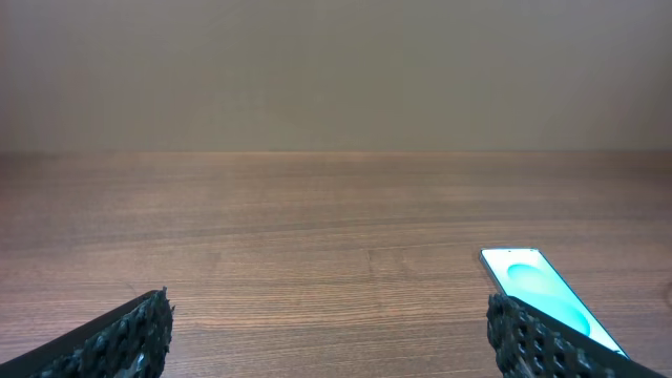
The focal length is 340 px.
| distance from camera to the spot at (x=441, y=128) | 63.5 cm |
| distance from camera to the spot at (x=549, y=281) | 34.3 cm |
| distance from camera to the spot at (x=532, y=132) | 65.5 cm |
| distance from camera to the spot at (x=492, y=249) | 38.6 cm |
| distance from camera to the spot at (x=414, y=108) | 61.1 cm |
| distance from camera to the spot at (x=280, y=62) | 55.3 cm |
